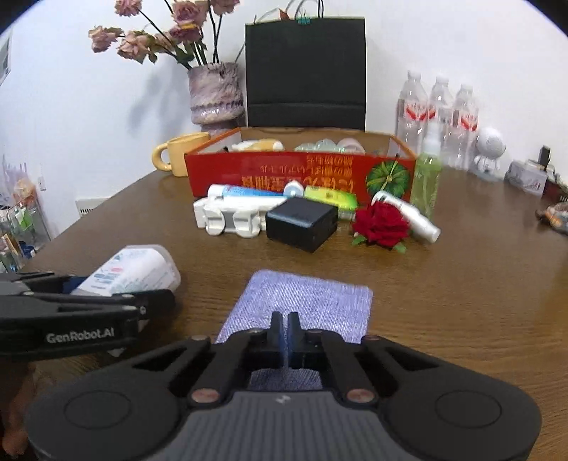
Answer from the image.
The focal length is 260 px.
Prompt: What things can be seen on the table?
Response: There is a red box, a yellow mug, a vase of flowers, clear bottles, a green bottle, a small black box, a red artificial-looking flower, some tubes and a folded pale cloth.

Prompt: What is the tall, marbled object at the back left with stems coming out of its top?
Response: It is a vase holding pinkish flowers.

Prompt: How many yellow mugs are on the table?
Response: One

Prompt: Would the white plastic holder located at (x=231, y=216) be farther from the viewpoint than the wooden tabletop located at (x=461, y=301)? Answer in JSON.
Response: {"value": true}

